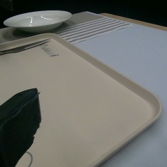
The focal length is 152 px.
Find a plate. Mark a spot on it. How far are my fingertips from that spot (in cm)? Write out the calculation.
Where the fingertips would meet: pixel (108, 94), depth ~ 11.2 cm
Plate: pixel (37, 19), depth ~ 53.3 cm
Ahead = object depth - fingertip depth = 53.3 - 11.2 = 42.1 cm
Right of the fingertips ~ -22.1 cm
Down from the fingertips ~ -23.8 cm
Total distance = sqrt(ahead**2 + right**2 + down**2) = sqrt(42.1**2 + (-22.1)**2 + (-23.8)**2) = 53.2 cm
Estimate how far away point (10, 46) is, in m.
0.37
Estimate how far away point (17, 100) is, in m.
0.07
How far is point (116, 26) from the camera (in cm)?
48.6
